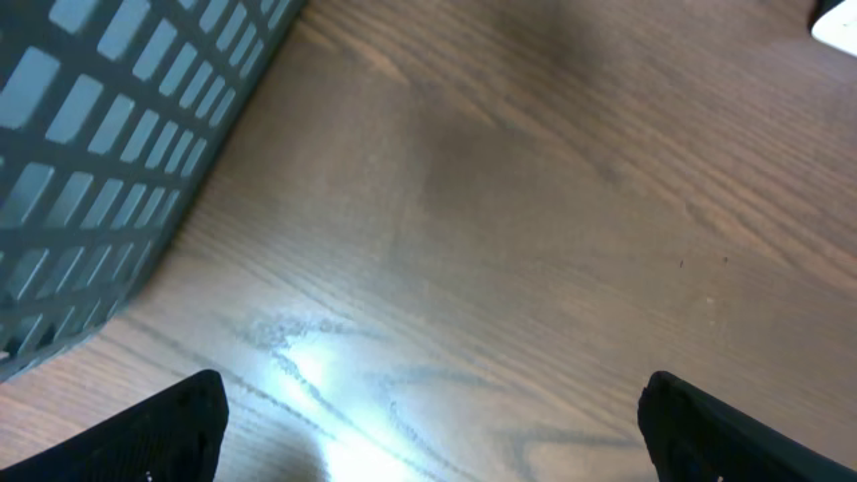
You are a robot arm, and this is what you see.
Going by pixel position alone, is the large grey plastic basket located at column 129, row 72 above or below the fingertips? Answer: above
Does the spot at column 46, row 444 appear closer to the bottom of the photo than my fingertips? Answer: yes
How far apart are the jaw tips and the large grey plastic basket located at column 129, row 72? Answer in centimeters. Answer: 18.0
